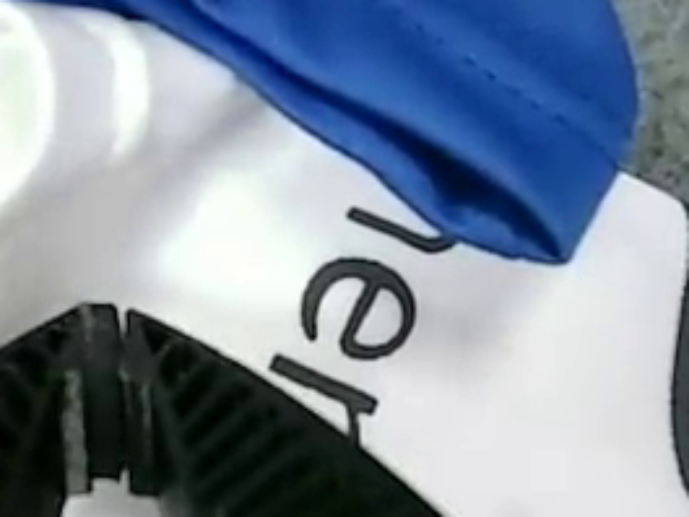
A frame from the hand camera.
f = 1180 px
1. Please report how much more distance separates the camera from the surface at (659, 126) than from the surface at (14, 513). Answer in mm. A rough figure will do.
51
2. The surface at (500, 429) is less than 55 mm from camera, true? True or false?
False
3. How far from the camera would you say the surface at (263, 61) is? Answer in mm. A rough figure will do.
118
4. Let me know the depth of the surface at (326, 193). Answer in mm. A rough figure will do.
128
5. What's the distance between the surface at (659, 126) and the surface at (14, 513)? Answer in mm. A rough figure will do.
90
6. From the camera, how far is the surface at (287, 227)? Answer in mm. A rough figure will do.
129
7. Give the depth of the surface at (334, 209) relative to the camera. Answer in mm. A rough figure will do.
129
